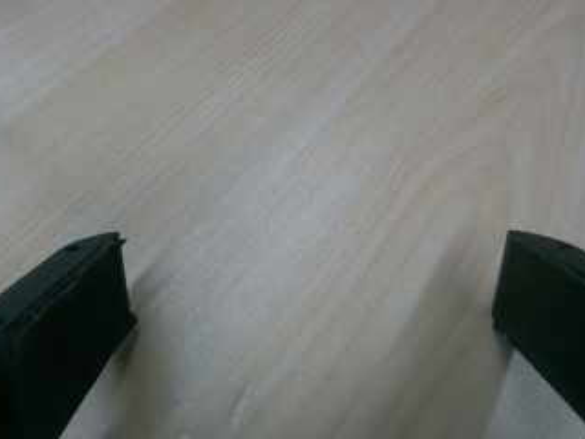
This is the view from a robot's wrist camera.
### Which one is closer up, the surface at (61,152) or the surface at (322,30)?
surface at (61,152)

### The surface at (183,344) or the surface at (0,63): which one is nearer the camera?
surface at (183,344)

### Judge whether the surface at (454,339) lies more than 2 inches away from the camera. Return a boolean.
True

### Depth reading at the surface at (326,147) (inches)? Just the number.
4.9

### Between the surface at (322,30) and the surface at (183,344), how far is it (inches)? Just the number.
4.7

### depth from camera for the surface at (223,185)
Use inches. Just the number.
4.6

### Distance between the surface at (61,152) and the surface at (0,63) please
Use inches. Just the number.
1.9

